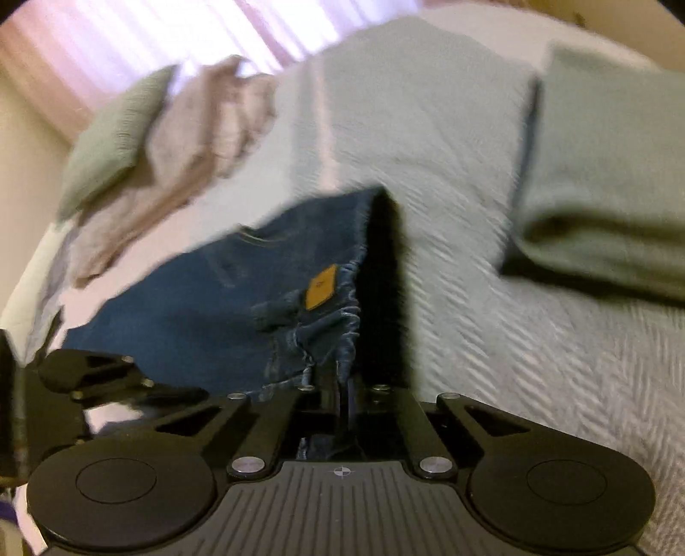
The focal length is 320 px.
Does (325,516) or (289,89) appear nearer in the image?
(325,516)

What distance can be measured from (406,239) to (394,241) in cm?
1.1

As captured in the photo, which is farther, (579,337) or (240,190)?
(240,190)

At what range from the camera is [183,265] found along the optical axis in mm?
380

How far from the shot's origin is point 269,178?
17.77 inches

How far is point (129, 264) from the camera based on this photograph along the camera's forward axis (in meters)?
0.604

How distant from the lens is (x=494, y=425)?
0.240 feet

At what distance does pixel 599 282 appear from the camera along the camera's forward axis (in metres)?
0.142

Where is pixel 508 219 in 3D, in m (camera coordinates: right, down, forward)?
(0.132, -0.058, 0.216)

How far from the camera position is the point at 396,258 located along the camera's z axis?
0.249m

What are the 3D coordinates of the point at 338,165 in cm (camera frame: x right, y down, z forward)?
(0.1, -16.1, 37.6)

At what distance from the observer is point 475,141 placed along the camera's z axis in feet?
0.919

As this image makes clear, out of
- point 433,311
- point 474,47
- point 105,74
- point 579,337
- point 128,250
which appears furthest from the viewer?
point 105,74

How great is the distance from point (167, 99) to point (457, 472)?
88.0cm

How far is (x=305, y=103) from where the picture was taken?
1.849ft

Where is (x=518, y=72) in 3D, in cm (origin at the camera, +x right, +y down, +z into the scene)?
(25.1, -30.8, 30.6)

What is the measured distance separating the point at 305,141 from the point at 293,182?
4.11 inches

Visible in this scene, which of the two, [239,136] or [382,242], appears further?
[239,136]

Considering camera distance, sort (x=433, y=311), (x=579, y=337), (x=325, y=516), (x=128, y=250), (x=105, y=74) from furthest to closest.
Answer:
(x=105, y=74) → (x=128, y=250) → (x=433, y=311) → (x=579, y=337) → (x=325, y=516)

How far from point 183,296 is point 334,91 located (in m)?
0.472

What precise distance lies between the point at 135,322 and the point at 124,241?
1.332ft

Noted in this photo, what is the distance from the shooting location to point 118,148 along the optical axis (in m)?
0.509

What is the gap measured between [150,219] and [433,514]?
76.9cm
